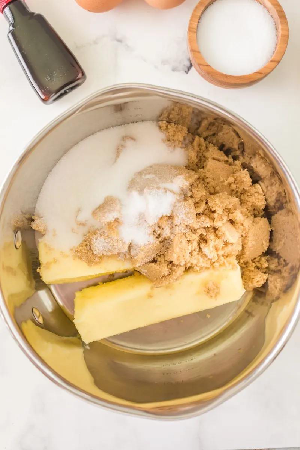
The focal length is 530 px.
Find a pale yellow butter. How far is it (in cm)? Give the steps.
Position in the image: (150, 300)
Endpoints: (74, 318), (241, 281)
Size in pixels = √((241 − 74)² + (318 − 281)²) = 171 px
Physical size ≈ 11.7 cm
Depth = focal length × physical size ÷ size in pixels = 530 × 11.7 ÷ 171 = 36.3 cm
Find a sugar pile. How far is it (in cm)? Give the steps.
Position in the image: (105, 180)
Endpoints: (45, 223), (182, 149)
Size in pixels = √((182 − 45)² + (223 − 149)²) = 156 px
Physical size ≈ 10.9 cm
Depth = focal length × physical size ÷ size in pixels = 530 × 10.9 ÷ 156 = 37.0 cm
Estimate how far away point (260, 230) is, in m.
0.37
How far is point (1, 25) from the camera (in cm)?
37.9
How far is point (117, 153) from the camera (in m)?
0.37
